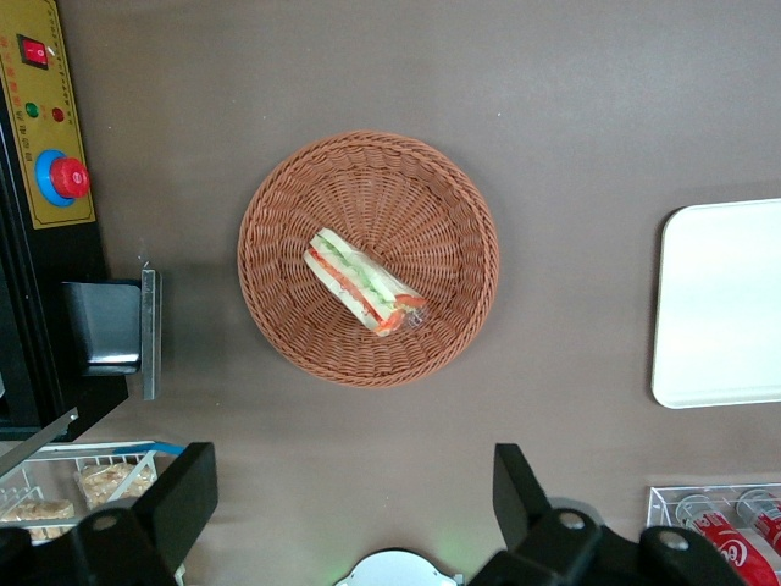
Prompt: What's the minimum gripper opening that fits around the round reddish-brown wicker basket, in cm? No need to be exact. Just the number.
Response: 29

Prompt: Hey, how wide's the sandwich, in cm? No need to be exact. Just the number.
Response: 6

Prompt: i need the depth for the cream tray
(in cm) No need to be exact. Just the number.
Response: 59

Prompt: The sandwich: how long, in cm? No need to be exact. Just the number.
Response: 16

Prompt: Compute the norm of the vector from the sandwich located at [364, 281] to the cream tray located at [720, 305]. (in cm) No need to be exact. Just the number.
Response: 45

